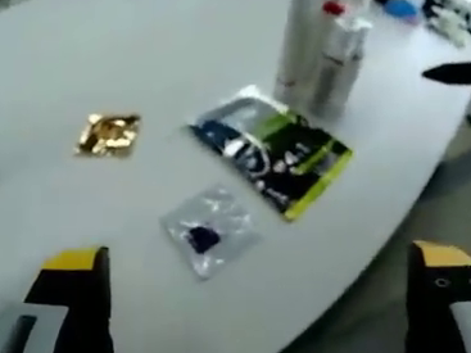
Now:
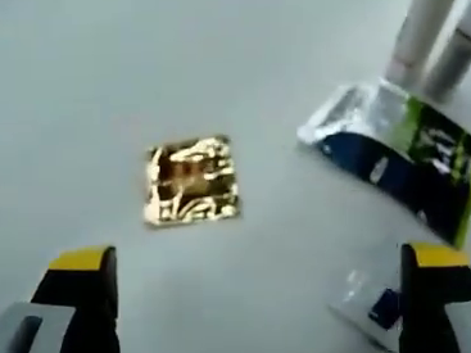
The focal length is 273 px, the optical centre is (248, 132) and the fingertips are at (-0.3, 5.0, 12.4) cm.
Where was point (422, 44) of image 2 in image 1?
[297, 66]
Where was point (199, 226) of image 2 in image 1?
[101, 159]
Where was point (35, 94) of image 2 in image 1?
[33, 77]
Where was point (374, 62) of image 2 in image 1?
[268, 82]
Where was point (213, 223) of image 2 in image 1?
[110, 159]
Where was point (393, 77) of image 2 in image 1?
[277, 95]
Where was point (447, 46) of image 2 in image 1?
[318, 68]
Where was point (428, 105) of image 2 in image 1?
[302, 117]
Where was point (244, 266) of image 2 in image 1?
[118, 185]
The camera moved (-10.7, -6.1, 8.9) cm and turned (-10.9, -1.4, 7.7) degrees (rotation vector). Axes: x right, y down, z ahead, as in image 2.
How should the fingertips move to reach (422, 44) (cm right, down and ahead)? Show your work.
Match in image 1: (297, 66)
Lens distortion: too large to triangulate
Depth by eye: about 19.1 cm
Right of the camera: about 15.0 cm
Down from the camera: about -7.6 cm
From the fingertips = (right, down, depth) - fingertips = (15.0, -7.6, 19.1) - (-0.3, 5.0, 12.4) = (15.3, -12.6, 6.7) cm
Would the fingertips close on that exact spot? no
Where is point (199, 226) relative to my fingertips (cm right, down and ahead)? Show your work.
Match in image 1: (101, 159)
Lens distortion: large, but it has little effect on this depth
With the camera's turn undone = (101, 159) rotated by (10.9, 1.4, -7.7) degrees = (112, 126)
Disparity in y = 126 - 226 = -100 px
Pixels from centre = 126 - 132 = -6 px
Depth = (focal length * move down - pixels from centre * move ahead) / disparity = (273 * (-6.1) - (-6) * 8.9) / (-100) = (-1665.3 - (-53.4)) / (-100) = -1611.9 / (-100) = 16.1 cm
Right of the camera: about -3.1 cm
Down from the camera: about 5.9 cm
From the fingertips = (right, down, depth) - fingertips = (-3.1, 5.9, 16.1) - (-0.3, 5.0, 12.4) = (-2.8, 0.9, 3.7) cm
Would the fingertips close on that exact spot? no
